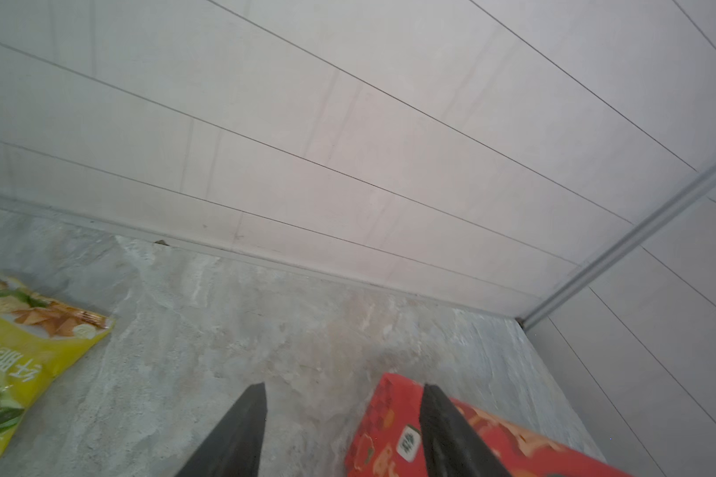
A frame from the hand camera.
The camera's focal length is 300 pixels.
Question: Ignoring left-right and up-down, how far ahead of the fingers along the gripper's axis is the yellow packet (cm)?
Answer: Approx. 12.8 centimetres.

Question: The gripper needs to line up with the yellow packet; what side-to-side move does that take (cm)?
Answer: 29.4 centimetres to the left, roughly.

